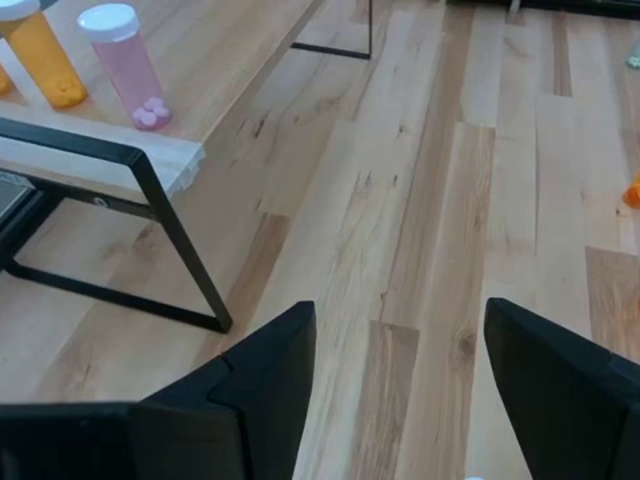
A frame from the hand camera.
Should the camera swing left or right to bring the small pink bottle at (108, 22) toward the centre of the view? Format: JSON Answer: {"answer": "left"}
To get closer to the small pink bottle at (108, 22), which way should the gripper slide sideways in the camera's view, left or right? Format: JSON Answer: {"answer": "left"}
